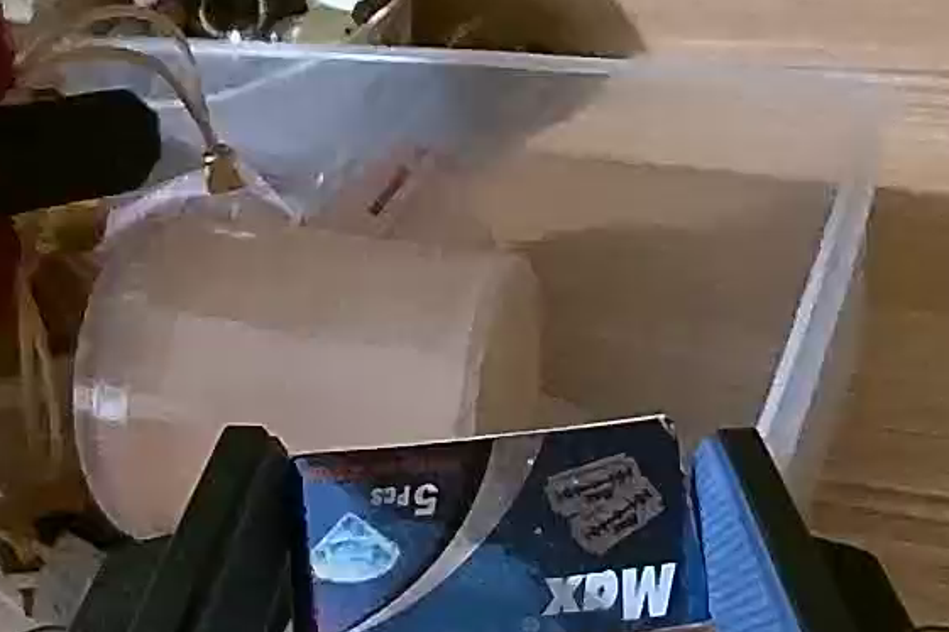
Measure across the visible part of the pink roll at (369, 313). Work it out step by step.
Actual size ≈ 7.7 cm
Edge pixels: (75, 387), (534, 272)
Size in the image = √((534 − 75)² + (387 − 272)²) = 473 px
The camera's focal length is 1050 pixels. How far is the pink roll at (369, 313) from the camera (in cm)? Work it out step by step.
Depth = focal length × actual size / size in the image = 1050 × 7.7 / 473 = 17.1 cm
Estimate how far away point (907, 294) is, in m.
0.245
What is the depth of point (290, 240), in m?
0.172
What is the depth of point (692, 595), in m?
0.111
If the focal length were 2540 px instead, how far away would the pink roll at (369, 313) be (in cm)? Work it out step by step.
Depth = focal length × actual size / size in the image = 2540 × 7.7 / 473 = 41.3 cm
